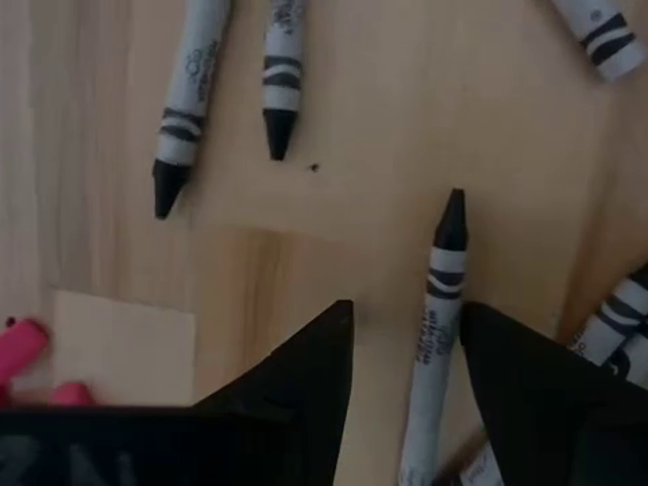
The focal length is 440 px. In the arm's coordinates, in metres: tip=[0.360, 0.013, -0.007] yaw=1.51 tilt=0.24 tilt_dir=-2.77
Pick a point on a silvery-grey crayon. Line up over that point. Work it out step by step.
Silvery-grey crayon: pixel (184, 120)
Where the gripper would land: (414, 323)
Error right in the picture ≈ -0.052 m
Error up in the picture ≈ 0.049 m
Picture right, in the arm's axes = (cos(yaw), sin(yaw)) = (cos(1.51), sin(1.51)) = (0.061, 0.998)
Picture up, in the arm's axes = (-sin(yaw), cos(yaw)) = (-0.998, 0.061)
Move = error right × picture right + error up × picture up = -0.052 × (0.061, 0.998) + 0.049 × (-0.998, 0.061) = (-0.052, -0.049) m
New position = tip + move = (0.360, 0.013) + (-0.052, -0.049) = (0.308, -0.036) m
Length of the move = √((-0.052)² + (-0.049)²) = 0.071 m
Already lined up (within 0.02 m)? 0.071 ≥ 0.02, so no
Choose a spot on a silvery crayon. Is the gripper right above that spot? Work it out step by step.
Silvery crayon: pixel (282, 61)
Where the gripper would land: (414, 323)
Error right in the picture ≈ -0.028 m
Error up in the picture ≈ 0.060 m
Picture right, in the arm's axes = (cos(yaw), sin(yaw)) = (cos(1.51), sin(1.51)) = (0.061, 0.998)
Picture up, in the arm's axes = (-sin(yaw), cos(yaw)) = (-0.998, 0.061)
Move = error right × picture right + error up × picture up = -0.028 × (0.061, 0.998) + 0.060 × (-0.998, 0.061) = (-0.062, -0.024) m
New position = tip + move = (0.360, 0.013) + (-0.062, -0.024) = (0.298, -0.011) m
Length of the move = √((-0.062)² + (-0.024)²) = 0.066 m
Lined up (within 0.02 m)? 0.066 ≥ 0.02, so no
